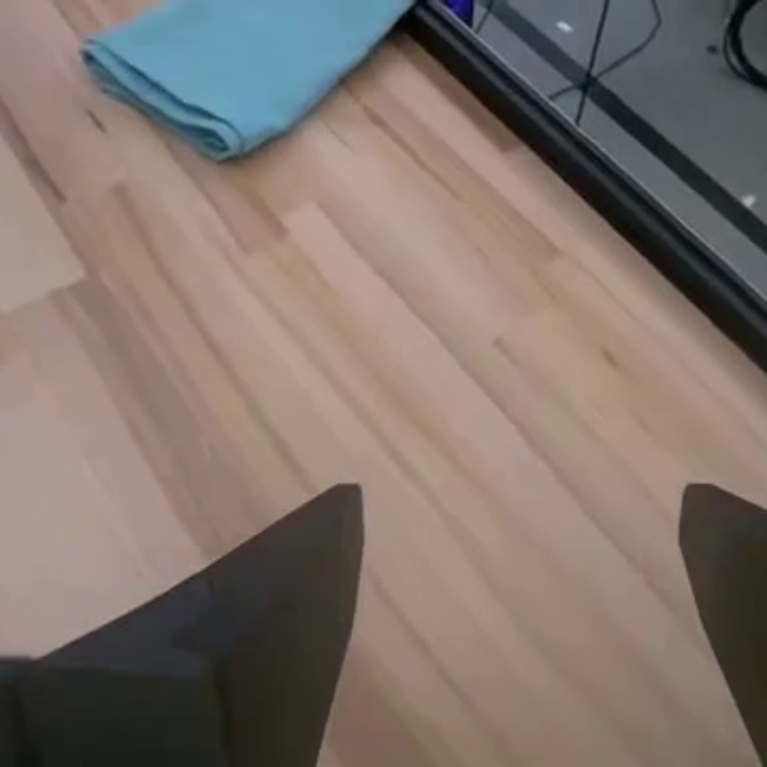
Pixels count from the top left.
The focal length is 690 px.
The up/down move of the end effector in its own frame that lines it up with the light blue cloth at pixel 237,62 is 94 millimeters up.
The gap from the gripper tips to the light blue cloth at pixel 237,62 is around 394 millimeters.
